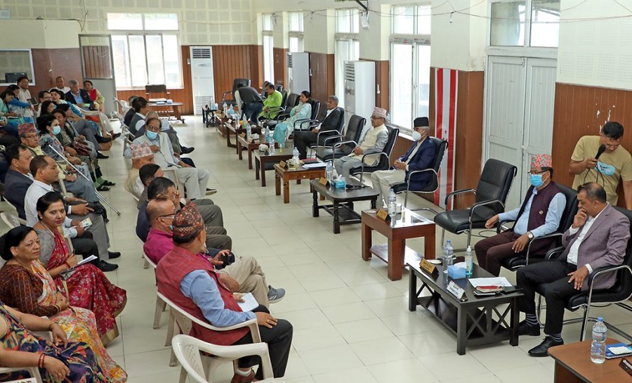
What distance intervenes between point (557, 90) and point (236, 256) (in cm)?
331

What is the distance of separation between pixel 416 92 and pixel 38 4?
10885mm

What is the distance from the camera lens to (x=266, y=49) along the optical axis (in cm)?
1681

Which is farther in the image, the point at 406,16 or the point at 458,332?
the point at 406,16

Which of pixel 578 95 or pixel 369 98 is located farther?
pixel 369 98

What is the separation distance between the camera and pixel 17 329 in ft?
10.3

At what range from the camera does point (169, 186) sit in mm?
4582

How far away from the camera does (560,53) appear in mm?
5344

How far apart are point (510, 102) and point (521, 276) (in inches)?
109

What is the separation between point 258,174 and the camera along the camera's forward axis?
372 inches

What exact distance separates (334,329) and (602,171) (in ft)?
7.77

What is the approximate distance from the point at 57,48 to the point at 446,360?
13.8m

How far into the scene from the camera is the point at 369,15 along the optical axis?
9477 mm

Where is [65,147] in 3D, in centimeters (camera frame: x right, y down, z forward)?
(-342, -60, 854)

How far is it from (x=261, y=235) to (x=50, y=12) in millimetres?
11492

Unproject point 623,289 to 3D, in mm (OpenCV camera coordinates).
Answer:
(1994, 637, 4043)

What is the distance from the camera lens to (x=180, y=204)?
539 cm

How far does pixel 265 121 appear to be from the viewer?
40.4ft

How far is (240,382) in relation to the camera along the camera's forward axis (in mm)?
3635

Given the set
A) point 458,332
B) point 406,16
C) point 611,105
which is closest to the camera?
point 458,332

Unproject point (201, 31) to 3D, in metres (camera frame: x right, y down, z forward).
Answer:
(-3.07, -4.29, 16.80)

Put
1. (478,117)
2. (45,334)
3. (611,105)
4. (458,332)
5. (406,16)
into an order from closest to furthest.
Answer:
(45,334) < (458,332) < (611,105) < (478,117) < (406,16)

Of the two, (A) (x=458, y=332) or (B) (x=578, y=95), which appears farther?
(B) (x=578, y=95)
